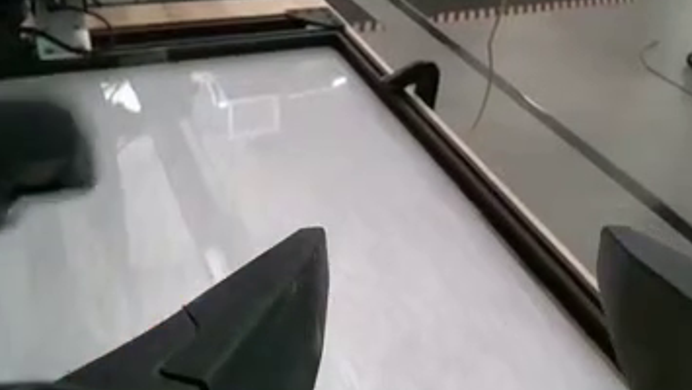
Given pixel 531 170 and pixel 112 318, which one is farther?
pixel 531 170

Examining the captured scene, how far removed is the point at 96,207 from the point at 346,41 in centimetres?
38.4

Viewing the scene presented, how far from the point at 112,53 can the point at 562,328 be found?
1.811ft

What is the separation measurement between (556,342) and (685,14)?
145.38 inches

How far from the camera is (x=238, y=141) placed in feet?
2.02

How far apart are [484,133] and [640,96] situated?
856 millimetres

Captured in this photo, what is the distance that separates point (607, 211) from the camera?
6.420 feet

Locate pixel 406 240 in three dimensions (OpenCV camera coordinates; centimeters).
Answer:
(5.0, 3.7, 51.8)

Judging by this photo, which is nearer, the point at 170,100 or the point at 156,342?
the point at 156,342

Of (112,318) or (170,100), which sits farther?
(170,100)

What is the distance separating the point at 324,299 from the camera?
105 millimetres

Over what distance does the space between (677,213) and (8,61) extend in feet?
6.34

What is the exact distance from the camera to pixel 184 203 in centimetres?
53.7

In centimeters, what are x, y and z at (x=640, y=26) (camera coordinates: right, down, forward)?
(160.1, -91.4, 324.8)

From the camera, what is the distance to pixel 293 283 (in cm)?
8.6

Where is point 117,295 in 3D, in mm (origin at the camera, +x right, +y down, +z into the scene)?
(-154, 68, 454)

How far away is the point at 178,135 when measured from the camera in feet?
2.02

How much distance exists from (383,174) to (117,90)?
0.30 m

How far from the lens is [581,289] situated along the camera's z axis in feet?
1.53

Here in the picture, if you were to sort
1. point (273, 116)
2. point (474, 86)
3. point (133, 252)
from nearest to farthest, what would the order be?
point (133, 252)
point (273, 116)
point (474, 86)

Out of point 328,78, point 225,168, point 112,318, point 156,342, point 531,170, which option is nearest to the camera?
point 156,342

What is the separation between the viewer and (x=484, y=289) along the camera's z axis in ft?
1.57

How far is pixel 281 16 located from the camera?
83.2 centimetres
